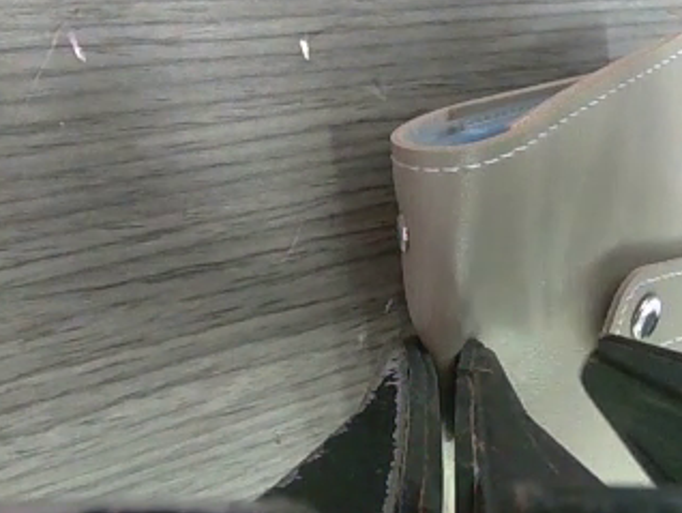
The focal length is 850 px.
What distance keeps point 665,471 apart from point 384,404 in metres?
0.054

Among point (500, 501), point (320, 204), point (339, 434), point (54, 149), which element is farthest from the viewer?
point (320, 204)

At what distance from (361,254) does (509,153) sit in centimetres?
3.6

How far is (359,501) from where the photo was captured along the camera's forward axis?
8.1cm

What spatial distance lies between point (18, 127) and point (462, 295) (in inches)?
2.69

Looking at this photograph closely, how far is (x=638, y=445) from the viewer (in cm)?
13.8

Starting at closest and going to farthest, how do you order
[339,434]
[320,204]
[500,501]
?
1. [500,501]
2. [339,434]
3. [320,204]

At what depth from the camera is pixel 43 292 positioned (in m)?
0.129

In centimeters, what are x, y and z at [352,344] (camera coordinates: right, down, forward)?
(0.2, 1.6, 15.7)

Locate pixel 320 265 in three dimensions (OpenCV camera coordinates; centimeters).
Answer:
(-0.3, 0.2, 15.0)

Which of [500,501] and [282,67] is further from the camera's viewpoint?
[282,67]

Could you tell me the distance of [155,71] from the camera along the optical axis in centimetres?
12.8

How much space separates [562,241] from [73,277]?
0.080 meters

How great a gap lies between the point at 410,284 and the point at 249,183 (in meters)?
0.031

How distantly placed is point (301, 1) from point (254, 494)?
0.282 ft

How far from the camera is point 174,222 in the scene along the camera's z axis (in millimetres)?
135

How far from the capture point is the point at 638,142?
5.91 inches

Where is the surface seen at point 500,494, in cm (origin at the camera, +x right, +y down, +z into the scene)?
(1.6, 2.3, 8.1)

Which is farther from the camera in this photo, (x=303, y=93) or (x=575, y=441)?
(x=575, y=441)

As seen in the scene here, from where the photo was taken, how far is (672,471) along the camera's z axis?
13.1 centimetres

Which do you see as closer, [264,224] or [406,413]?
[406,413]

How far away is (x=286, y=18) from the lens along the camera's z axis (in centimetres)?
13.5

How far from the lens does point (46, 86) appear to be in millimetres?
122
